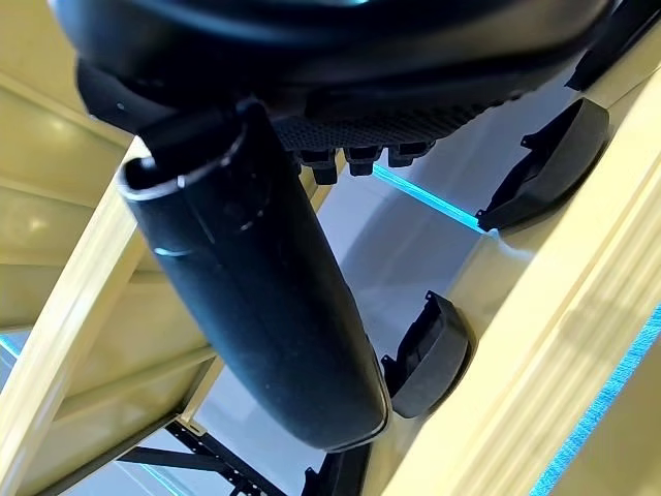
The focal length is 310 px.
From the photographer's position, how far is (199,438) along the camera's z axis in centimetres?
77.7

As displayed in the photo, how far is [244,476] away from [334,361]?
33.94 inches

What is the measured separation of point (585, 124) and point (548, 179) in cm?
6.8

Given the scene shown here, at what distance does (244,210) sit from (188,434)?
919 millimetres

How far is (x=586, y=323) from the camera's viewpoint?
0.230 metres

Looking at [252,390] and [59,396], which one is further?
[59,396]

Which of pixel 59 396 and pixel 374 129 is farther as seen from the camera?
pixel 59 396

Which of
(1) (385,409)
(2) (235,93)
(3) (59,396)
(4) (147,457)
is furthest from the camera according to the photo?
(4) (147,457)

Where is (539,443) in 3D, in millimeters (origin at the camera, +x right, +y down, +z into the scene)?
(152, 135, 227)

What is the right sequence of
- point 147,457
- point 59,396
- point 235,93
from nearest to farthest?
point 235,93 < point 59,396 < point 147,457

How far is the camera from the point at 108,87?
0.049 metres

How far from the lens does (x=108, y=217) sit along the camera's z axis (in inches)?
12.74

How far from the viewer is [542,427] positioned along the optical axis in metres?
0.227

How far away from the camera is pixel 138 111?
0.051 metres

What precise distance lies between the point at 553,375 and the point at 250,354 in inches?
9.89

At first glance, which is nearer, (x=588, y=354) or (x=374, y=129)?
(x=374, y=129)

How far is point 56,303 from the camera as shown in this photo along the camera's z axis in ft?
1.071

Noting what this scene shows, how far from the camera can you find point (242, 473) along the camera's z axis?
2.460 ft

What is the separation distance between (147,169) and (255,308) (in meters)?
0.032

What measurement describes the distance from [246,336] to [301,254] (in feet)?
0.073

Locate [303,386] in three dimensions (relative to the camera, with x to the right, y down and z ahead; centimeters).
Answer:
(-0.7, 3.2, 7.7)

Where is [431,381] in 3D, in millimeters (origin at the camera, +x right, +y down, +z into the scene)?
(112, 137, 345)

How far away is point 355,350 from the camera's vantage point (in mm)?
78
